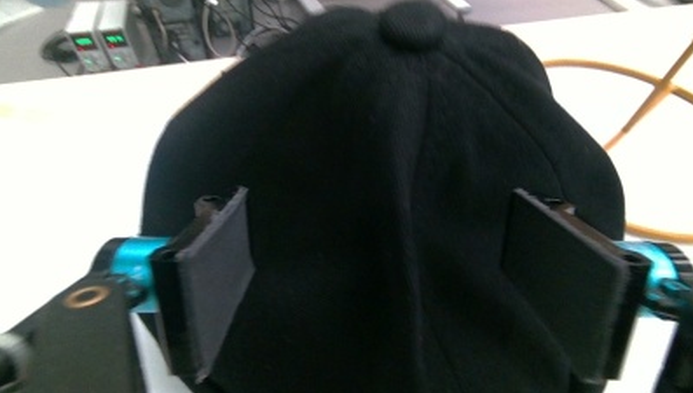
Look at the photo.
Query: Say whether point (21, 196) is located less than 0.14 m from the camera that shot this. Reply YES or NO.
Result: NO.
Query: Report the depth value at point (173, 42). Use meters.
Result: Approx. 1.231 m.
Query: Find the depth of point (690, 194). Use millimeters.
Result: Approx. 211 mm.
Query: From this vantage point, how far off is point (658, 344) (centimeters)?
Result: Approx. 15.9 cm.
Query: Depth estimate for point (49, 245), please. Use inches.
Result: Approx. 7.0 in.
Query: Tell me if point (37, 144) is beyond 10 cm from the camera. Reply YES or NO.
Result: YES.
